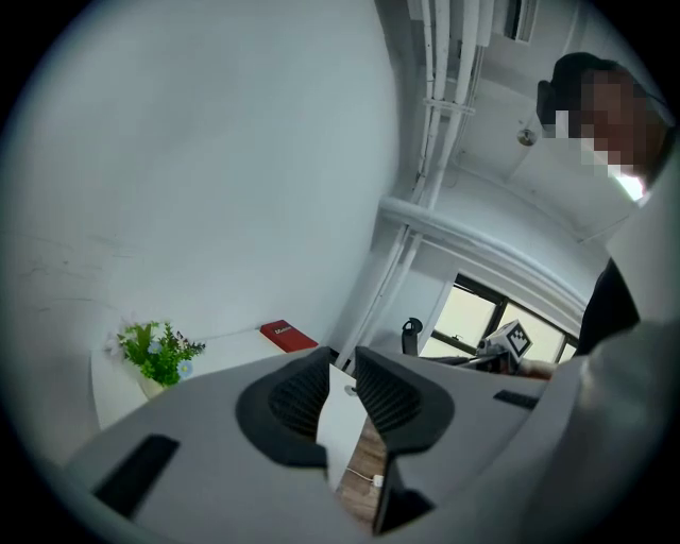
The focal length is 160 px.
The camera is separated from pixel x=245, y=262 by 53.0 centimeters.
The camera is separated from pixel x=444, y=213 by 168.6 centimeters.
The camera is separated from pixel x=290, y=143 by 46.7 centimeters.
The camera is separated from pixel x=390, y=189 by 177.5 centimeters.
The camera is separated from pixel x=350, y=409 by 46.8 centimeters.
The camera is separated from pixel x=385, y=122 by 96.6 centimeters.
